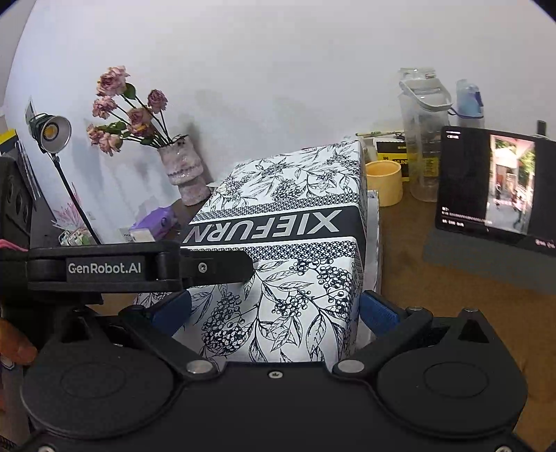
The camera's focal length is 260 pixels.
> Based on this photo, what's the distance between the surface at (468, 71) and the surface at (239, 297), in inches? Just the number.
27.7
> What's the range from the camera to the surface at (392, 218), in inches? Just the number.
19.3
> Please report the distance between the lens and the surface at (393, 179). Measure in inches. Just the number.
19.7
